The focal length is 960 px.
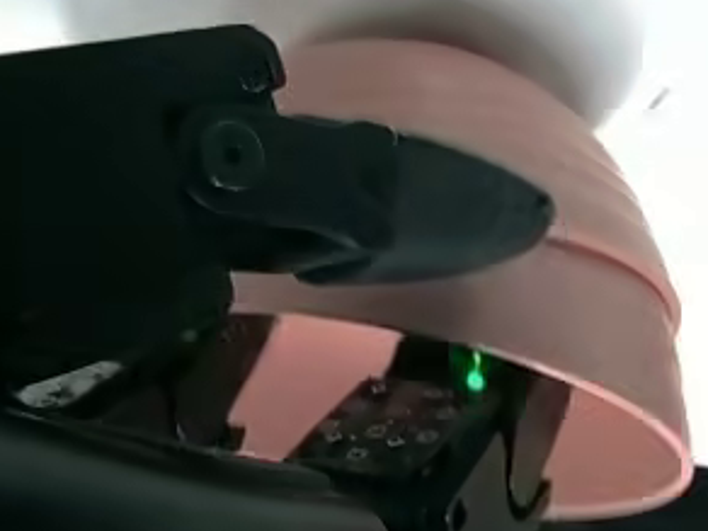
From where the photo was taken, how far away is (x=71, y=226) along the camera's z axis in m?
0.086

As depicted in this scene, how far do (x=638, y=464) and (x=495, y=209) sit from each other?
9.9cm

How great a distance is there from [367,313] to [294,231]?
33mm

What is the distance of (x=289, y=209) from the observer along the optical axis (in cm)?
9.9

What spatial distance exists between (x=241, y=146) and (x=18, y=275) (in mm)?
25

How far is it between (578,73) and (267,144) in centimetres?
13.2

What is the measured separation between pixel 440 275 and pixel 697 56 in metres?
0.113

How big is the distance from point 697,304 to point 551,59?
0.554 ft

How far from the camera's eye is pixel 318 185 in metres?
0.101

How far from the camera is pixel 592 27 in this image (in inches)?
7.68

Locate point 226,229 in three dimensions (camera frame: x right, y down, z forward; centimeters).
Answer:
(-1.3, -0.4, 9.6)

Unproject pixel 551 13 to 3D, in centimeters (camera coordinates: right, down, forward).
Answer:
(4.0, -5.1, 19.1)

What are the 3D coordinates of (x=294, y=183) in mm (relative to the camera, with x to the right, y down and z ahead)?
(-6, -8, 99)

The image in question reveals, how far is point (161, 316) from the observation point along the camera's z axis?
92mm

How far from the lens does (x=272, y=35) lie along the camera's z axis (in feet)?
0.664

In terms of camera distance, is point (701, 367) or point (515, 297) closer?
point (515, 297)

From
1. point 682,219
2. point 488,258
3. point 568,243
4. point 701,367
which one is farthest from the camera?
point 701,367

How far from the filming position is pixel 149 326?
0.091 m

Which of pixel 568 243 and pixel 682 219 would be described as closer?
pixel 568 243

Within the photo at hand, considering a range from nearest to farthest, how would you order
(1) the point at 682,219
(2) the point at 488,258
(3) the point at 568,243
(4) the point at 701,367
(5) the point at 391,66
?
1. (2) the point at 488,258
2. (3) the point at 568,243
3. (5) the point at 391,66
4. (1) the point at 682,219
5. (4) the point at 701,367

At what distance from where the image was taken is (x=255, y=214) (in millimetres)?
96

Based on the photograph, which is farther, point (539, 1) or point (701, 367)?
point (701, 367)

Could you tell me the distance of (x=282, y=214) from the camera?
98 millimetres
